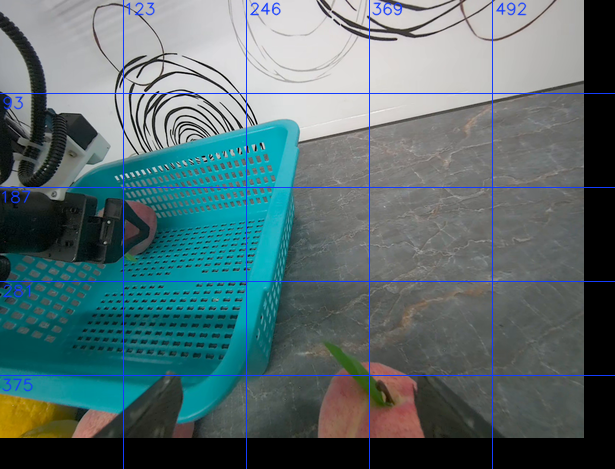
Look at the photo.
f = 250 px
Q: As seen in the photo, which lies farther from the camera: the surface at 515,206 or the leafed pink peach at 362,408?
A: the surface at 515,206
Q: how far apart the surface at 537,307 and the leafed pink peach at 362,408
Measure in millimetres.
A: 163 millimeters
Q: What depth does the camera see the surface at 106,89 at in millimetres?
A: 499 millimeters
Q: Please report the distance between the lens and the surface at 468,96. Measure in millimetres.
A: 383 millimeters
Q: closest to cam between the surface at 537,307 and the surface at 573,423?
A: the surface at 573,423
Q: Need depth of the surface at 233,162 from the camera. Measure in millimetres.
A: 321 millimeters
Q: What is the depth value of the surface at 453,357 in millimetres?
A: 181 millimeters
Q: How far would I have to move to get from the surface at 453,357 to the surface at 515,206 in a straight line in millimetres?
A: 161 millimeters
